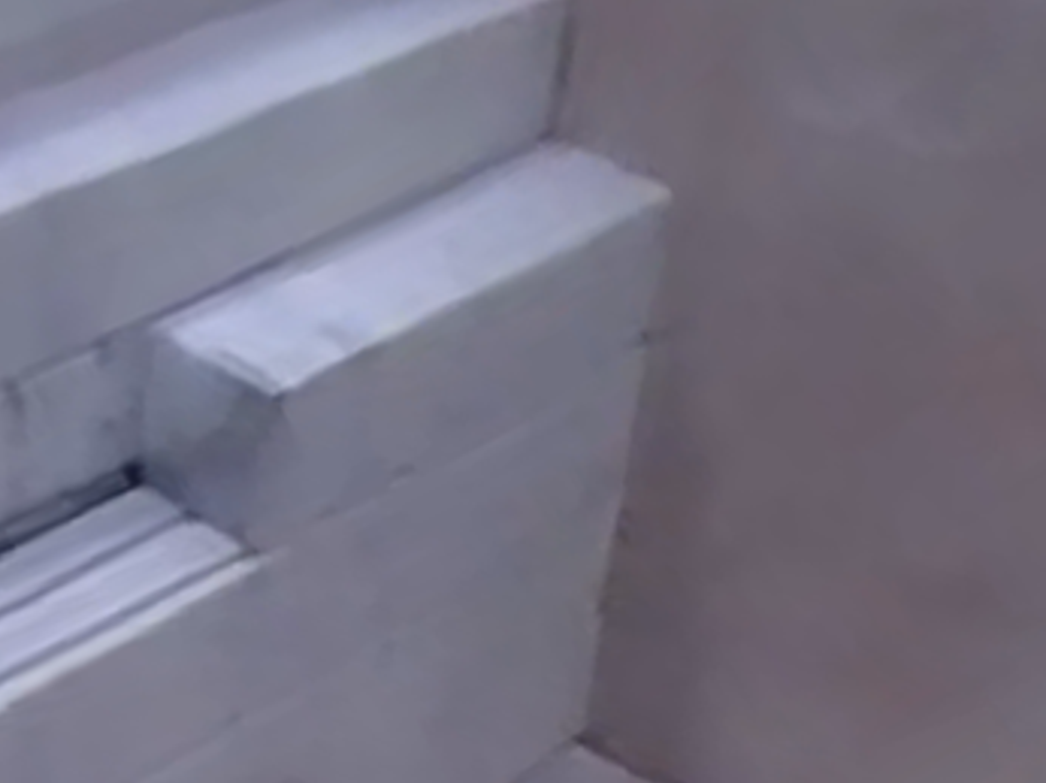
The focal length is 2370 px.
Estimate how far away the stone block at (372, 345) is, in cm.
141.4
